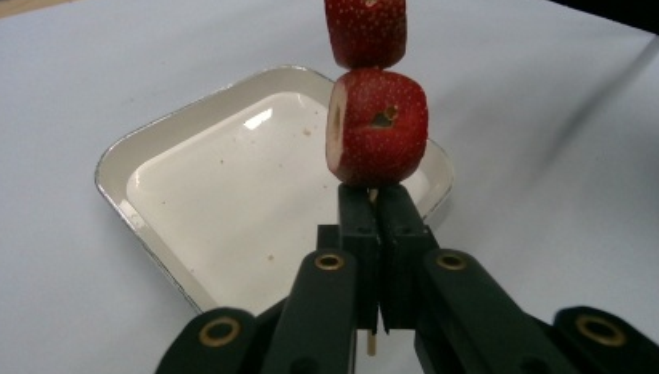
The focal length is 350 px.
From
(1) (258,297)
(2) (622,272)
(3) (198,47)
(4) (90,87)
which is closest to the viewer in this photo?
(1) (258,297)

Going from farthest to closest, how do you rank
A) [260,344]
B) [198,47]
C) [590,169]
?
[198,47] > [590,169] > [260,344]

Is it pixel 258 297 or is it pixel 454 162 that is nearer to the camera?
pixel 258 297

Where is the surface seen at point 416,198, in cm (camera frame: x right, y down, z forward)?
(4.9, 0.6, 19.8)

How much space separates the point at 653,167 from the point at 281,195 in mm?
243

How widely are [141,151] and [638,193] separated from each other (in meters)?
0.299

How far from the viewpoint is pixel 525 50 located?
1.048ft

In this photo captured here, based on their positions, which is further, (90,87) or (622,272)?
(90,87)

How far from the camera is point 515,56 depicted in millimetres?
310

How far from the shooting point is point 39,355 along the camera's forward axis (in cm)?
13.9

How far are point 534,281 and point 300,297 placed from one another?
0.155 metres

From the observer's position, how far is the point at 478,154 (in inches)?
8.89

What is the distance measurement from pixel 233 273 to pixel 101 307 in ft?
0.187

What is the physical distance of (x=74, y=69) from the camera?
26.1 cm

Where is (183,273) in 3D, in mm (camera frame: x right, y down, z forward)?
(-66, 39, 157)

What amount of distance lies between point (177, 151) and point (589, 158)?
266 mm

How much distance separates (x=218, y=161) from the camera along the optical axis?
0.677 ft

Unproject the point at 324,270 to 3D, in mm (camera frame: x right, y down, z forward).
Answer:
(-1, 16, 69)

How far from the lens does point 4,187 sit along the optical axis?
190 millimetres

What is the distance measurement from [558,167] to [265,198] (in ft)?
0.613

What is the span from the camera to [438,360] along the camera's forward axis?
0.066 meters

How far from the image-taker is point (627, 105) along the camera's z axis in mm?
271

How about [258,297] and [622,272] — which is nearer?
[258,297]
